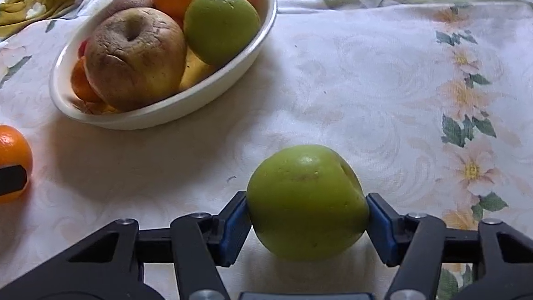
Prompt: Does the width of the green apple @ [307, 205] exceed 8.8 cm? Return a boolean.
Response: false

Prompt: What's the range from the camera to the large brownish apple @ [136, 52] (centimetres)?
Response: 18.1 cm

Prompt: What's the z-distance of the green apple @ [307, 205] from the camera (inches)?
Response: 4.4 in

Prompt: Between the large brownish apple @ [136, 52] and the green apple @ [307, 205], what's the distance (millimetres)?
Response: 139 mm

